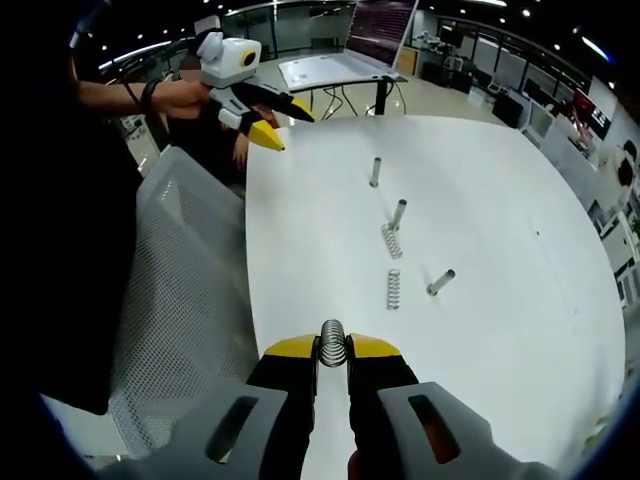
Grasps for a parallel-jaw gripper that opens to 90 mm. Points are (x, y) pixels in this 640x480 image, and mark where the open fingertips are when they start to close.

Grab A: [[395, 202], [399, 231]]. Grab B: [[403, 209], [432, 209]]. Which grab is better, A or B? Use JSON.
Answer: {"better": "A", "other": "misses"}

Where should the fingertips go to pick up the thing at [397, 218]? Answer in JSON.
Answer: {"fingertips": [[382, 221], [412, 211]]}

